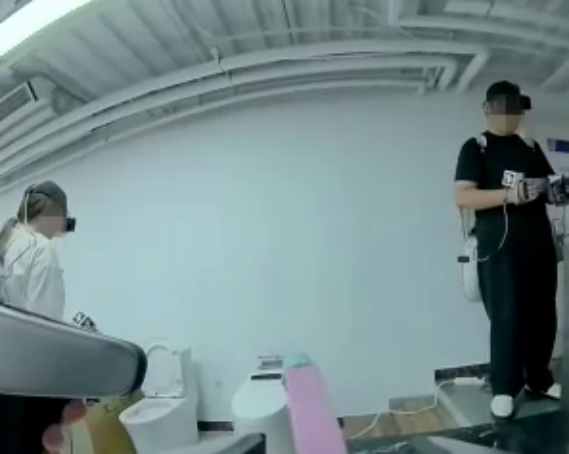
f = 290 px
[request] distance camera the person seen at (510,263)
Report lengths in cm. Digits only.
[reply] 111
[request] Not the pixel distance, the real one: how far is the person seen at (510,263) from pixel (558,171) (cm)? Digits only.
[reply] 139
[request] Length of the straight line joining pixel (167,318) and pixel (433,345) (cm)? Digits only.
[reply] 198
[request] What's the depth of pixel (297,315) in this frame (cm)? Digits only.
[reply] 192
